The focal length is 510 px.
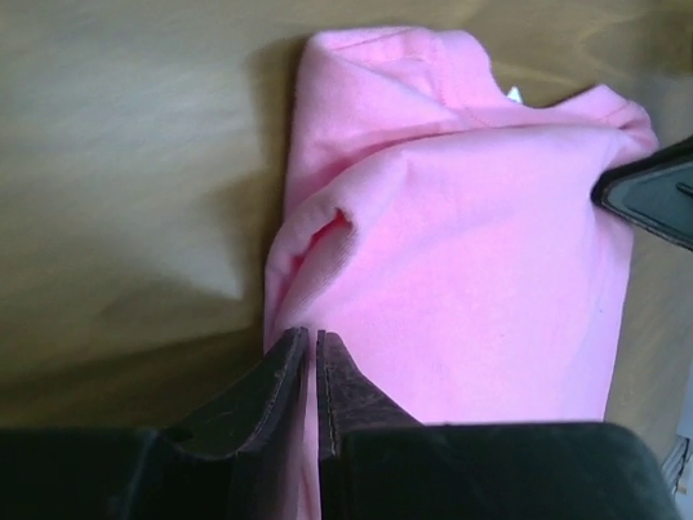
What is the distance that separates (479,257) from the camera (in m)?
0.200

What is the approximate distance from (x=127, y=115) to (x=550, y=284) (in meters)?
0.208

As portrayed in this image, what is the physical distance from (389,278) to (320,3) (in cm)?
8.2

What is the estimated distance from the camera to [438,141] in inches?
6.59

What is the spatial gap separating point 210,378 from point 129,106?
7.2cm

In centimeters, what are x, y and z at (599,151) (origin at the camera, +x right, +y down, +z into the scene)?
(12.3, -5.3, 25.2)

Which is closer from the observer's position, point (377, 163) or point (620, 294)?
point (377, 163)

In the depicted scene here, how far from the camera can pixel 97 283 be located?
0.359ft

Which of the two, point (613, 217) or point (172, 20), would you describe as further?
point (613, 217)

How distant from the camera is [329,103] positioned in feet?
0.440

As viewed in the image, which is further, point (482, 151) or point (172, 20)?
point (482, 151)

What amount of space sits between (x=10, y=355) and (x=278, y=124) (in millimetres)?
83

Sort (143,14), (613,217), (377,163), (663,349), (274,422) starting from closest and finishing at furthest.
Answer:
1. (274,422)
2. (143,14)
3. (377,163)
4. (613,217)
5. (663,349)

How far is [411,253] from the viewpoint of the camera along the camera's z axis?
0.551 feet

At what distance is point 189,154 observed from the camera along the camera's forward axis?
0.119 m

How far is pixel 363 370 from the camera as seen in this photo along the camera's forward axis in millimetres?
163

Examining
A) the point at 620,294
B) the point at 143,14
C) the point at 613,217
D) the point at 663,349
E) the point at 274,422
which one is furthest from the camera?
the point at 663,349

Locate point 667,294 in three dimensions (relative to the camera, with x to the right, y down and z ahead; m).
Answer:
(0.299, 0.033, 0.475)

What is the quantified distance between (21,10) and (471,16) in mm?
146

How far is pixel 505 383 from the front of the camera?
234mm

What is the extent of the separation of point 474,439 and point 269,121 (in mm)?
115

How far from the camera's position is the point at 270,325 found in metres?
0.143

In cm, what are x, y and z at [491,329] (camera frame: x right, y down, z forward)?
(6.2, 3.0, 21.7)
